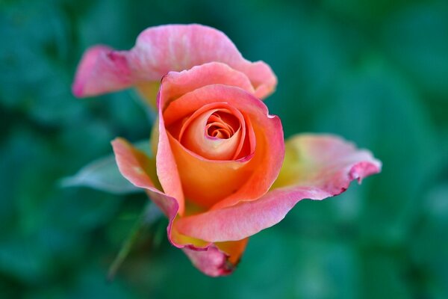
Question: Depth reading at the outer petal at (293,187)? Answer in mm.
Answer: The camera is 241 mm from the outer petal at (293,187).

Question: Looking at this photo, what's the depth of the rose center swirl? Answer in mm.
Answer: Looks like 231 mm.

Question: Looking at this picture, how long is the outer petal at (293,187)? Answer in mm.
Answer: around 55 mm

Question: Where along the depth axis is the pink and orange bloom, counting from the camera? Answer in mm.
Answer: The depth is 227 mm.

